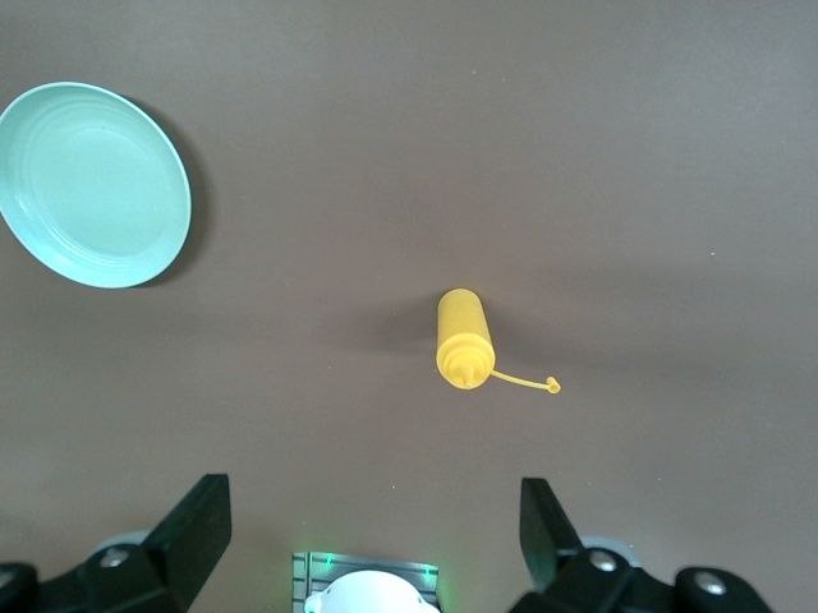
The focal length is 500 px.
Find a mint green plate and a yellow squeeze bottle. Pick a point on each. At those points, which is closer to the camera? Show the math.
Mint green plate: pixel (95, 190), depth ≈ 50.7 cm
Yellow squeeze bottle: pixel (467, 358), depth ≈ 39.5 cm
Compare the depths: 39.5 < 50.7
Closer to the camera: yellow squeeze bottle
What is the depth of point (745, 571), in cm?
64.3
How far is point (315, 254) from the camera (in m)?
0.52
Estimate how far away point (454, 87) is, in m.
0.47
